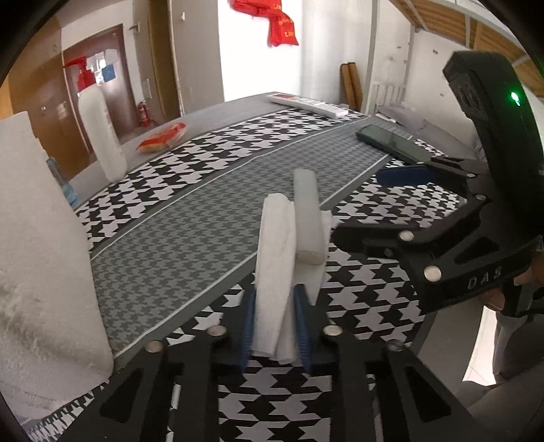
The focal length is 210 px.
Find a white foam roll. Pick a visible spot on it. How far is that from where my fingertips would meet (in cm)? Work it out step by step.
Where the fingertips would meet: at (273, 291), depth ~ 13.1 cm
White foam roll: at (310, 244), depth ~ 12.7 cm
Forward = object depth - fingertip depth = 12.7 - 13.1 = -0.4 cm
Right of the fingertips ~ 2.3 cm
Down from the fingertips ~ -3.0 cm
Distance = sqrt(forward**2 + right**2 + down**2) = sqrt((-0.4)**2 + 2.3**2 + (-3.0)**2) = 3.8 cm
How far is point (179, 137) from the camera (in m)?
0.27
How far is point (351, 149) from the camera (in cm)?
25.9
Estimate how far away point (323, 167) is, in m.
0.22
